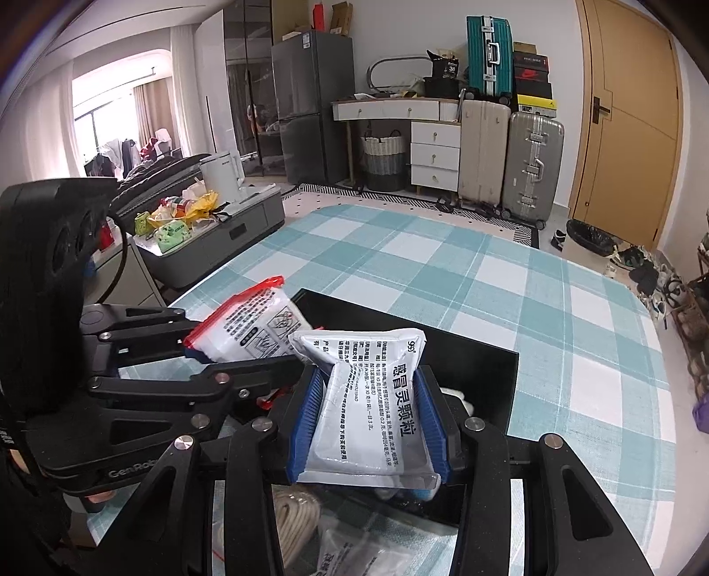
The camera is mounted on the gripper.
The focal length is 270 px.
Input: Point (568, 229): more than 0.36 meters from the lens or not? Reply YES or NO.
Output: YES
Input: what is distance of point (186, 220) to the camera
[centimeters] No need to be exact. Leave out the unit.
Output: 74
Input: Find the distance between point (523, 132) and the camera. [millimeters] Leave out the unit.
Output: 1151
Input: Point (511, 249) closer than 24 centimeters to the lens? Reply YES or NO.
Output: NO
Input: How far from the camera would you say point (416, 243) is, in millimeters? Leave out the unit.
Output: 426
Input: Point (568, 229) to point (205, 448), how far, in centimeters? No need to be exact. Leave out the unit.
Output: 124
